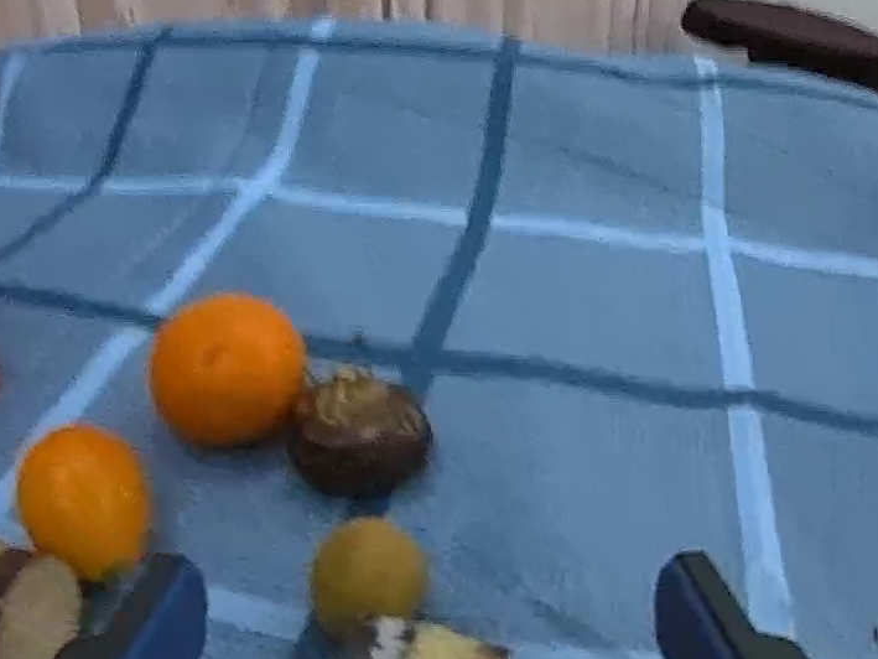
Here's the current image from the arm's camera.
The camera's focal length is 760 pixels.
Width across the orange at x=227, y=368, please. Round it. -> I'd estimate 4 cm.
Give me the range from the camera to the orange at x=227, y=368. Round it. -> Somewhere near 20 cm.
